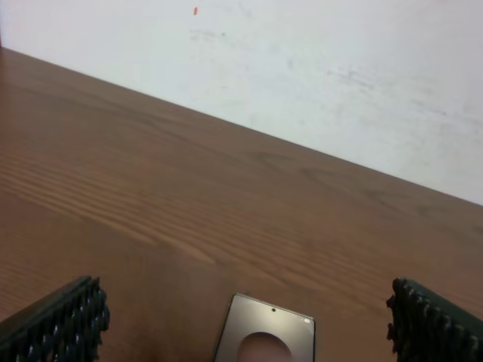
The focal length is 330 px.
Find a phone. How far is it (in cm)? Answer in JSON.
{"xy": [267, 332], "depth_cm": 25.9}
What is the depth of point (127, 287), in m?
0.267
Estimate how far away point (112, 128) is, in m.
0.461
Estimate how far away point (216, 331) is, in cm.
25.9
